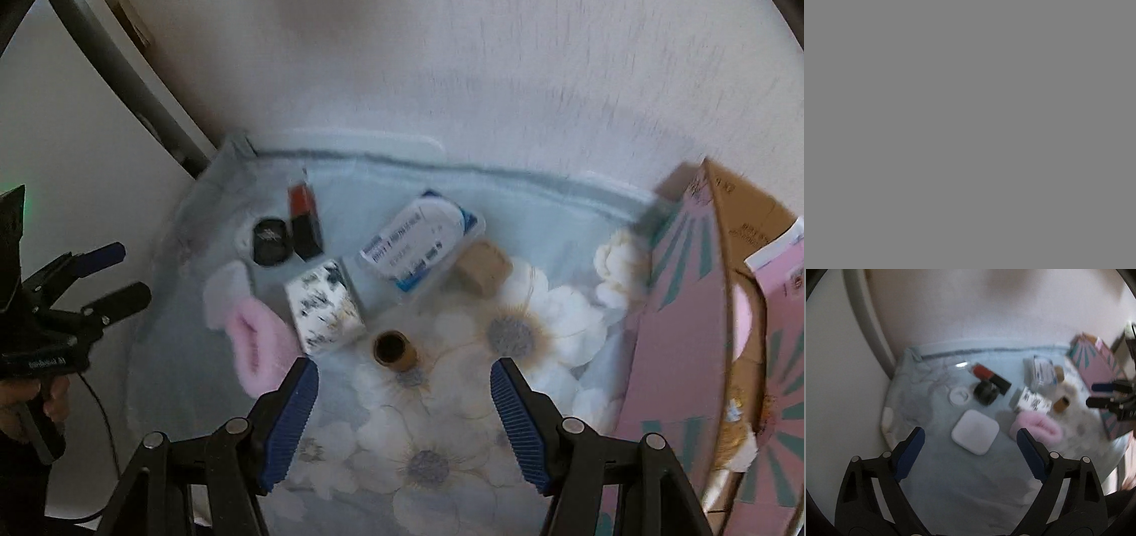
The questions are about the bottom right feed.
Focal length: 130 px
[request] From the camera's point of view, is the red-and-black lipstick box seen at (989, 376) or the point at (1012, 443) farther away?
[A] the red-and-black lipstick box seen at (989, 376) [B] the point at (1012, 443)
[reply] [A]
[request] Looking at this photo, what's the depth of the flat white square case seen at (975, 432)?
[A] 8.5 inches [B] 29.7 inches [C] 15.8 inches
[reply] [A]
[request] Please give distance of the white round lid seen at (959, 396) from the black jar seen at (985, 392).
[A] 5.4 inches [B] 3.4 inches [C] 2.2 inches
[reply] [C]
[request] Estimate the real-world distance between the flat white square case seen at (975, 432) and the red-and-black lipstick box seen at (989, 376).
[A] 4.7 inches [B] 7.2 inches
[reply] [A]
